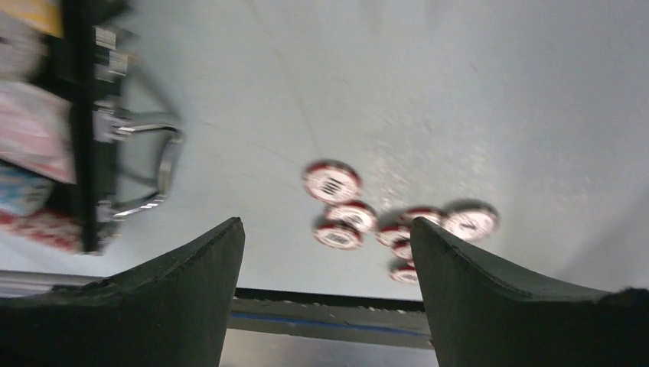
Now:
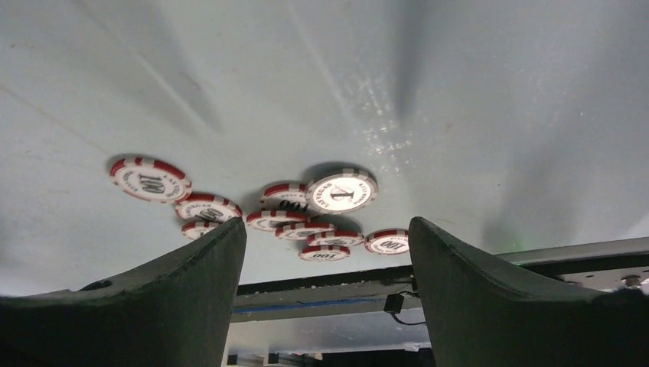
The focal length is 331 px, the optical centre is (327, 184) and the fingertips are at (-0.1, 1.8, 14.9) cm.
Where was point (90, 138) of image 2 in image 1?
[320, 143]
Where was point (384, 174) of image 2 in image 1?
[505, 218]
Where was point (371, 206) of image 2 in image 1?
[484, 241]
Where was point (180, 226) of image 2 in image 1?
[316, 225]
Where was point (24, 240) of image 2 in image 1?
[173, 209]
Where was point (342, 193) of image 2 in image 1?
[470, 225]
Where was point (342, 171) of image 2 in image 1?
[480, 208]
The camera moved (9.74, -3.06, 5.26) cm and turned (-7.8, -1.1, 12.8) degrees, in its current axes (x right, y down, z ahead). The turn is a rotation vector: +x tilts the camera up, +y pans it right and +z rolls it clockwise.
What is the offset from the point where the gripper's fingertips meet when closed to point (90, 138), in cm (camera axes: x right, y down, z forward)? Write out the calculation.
Match in image 1: (320, 143)
Lens distortion: small
With the camera's turn undone = (320, 143) rotated by (7.8, 1.1, -12.8) degrees = (312, 99)
Disparity in x = 312 − 90 = 222 px
Pixels from centre = 312 − 327 = -15 px
Depth = (focal length × move right − pixels from centre × move ahead) / disparity = (331 × 9.74 − (-15) × 5.26) / 222 = (3223.94 − (-78.9)) / 222 = 3302.84 / 222 = 14.9 cm
Right of the camera = (x − centre x) × depth / focal length = (90 − 327) × 14.9 / 331 = -10.7 cm
Down from the camera = (y − centre y) × depth / focal length = (138 − 184) × 14.9 / 331 = -2.1 cm
From the fingertips = (right, down, depth) − fingertips = (-10.7, -2.1, 14.9) − (-0.1, 1.8, 14.9) = (-10.6, -3.9, 0.0) cm
Between the fingers? no
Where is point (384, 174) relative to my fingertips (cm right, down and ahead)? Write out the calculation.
Match in image 1: (505, 218)
Lens distortion: small
With the camera's turn undone = (505, 218) rotated by (7.8, 1.1, -12.8) degrees = (512, 132)
Disparity in x = 512 − 384 = 128 px
Pixels from centre = 512 − 327 = 185 px
Depth = (focal length × move right − pixels from centre × move ahead) / disparity = (331 × 9.74 − 185 × 5.26) / 128 = (3223.94 − 973.1) / 128 = 2250.84 / 128 = 17.6 cm
Right of the camera = (x − centre x) × depth / focal length = (384 − 327) × 17.6 / 331 = 3.0 cm
Down from the camera = (y − centre y) × depth / focal length = (174 − 184) × 17.6 / 331 = -0.5 cm
From the fingertips = (right, down, depth) − fingertips = (3.0, -0.5, 17.6) − (-0.1, 1.8, 14.9) = (3.1, -2.3, 2.7) cm
Between the fingers? no
